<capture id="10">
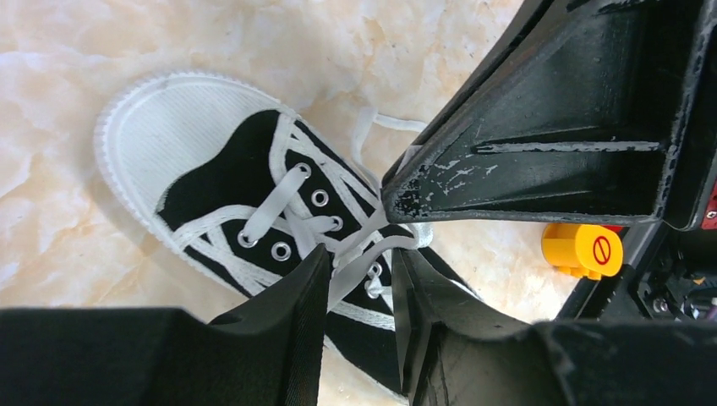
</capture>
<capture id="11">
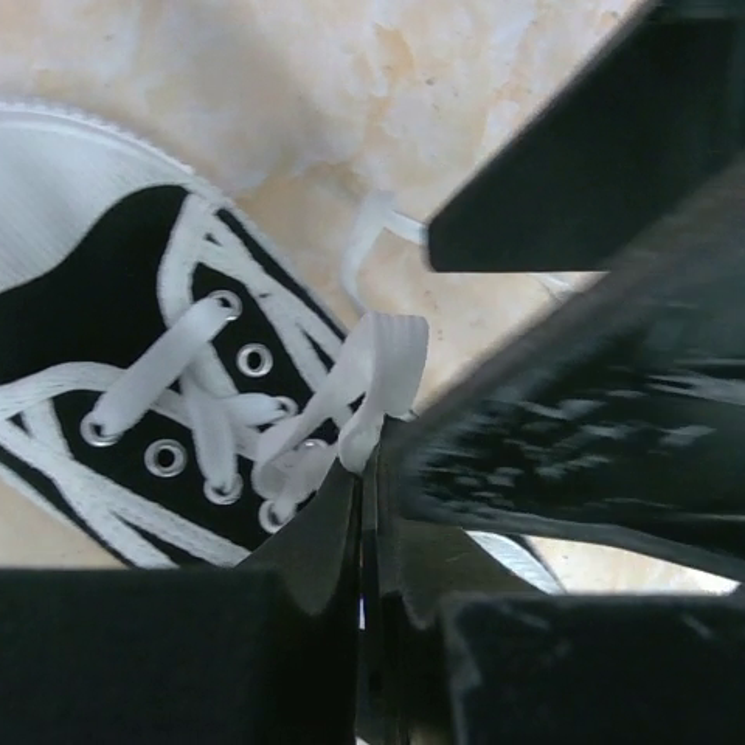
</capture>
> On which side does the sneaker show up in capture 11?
Left.
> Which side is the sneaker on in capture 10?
Left.
